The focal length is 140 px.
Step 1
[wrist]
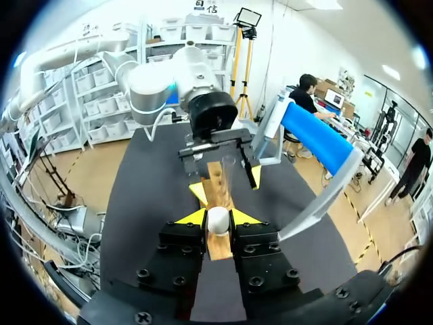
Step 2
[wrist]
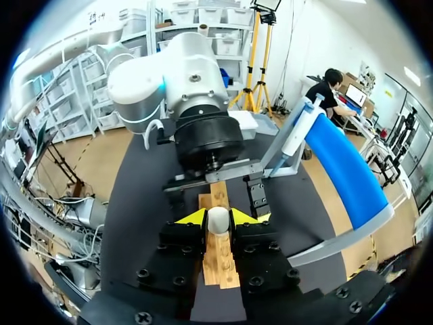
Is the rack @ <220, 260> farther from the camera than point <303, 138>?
no
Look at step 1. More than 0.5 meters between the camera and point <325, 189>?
no
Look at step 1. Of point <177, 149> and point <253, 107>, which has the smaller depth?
point <177, 149>
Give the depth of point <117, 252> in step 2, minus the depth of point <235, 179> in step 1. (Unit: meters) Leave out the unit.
-0.223
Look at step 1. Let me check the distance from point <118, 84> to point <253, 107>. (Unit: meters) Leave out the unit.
2.562
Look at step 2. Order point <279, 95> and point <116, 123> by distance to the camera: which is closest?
point <116, 123>
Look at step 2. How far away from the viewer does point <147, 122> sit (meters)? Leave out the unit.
0.266
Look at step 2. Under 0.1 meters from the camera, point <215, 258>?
no
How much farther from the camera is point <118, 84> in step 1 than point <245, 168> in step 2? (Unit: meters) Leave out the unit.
0.170
